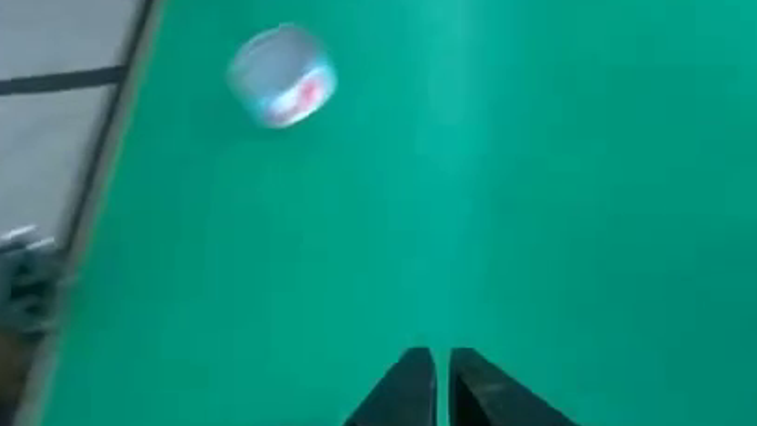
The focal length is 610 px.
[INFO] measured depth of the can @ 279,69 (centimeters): 44.2
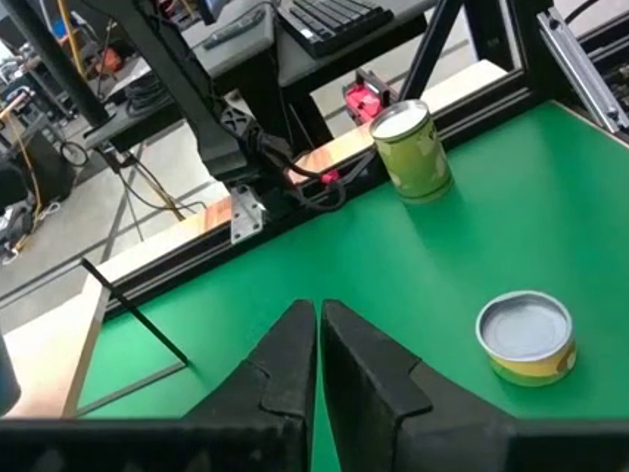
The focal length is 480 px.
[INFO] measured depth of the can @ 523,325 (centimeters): 35.0
